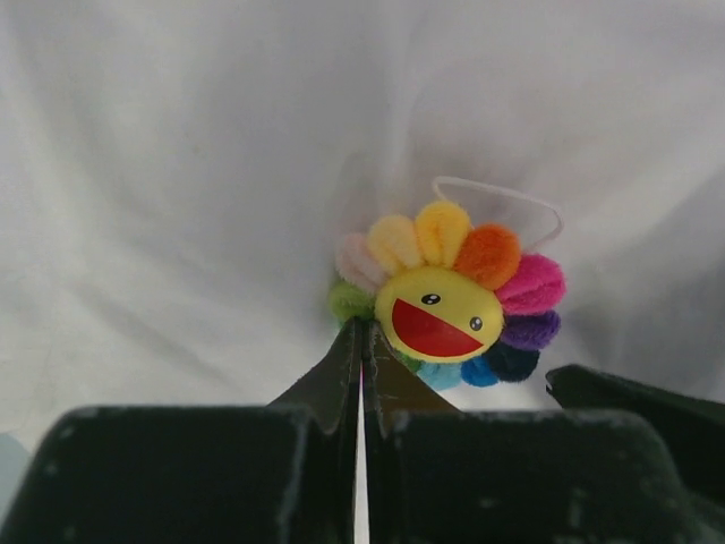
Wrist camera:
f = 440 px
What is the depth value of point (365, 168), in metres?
Approximately 0.134m.

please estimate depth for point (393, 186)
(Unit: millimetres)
It's about 138mm away.

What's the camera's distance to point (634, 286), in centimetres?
Roughly 17.1cm.

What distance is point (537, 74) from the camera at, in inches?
5.1in, roughly.

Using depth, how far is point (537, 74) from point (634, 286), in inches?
Around 3.7in.

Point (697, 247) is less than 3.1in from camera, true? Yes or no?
no

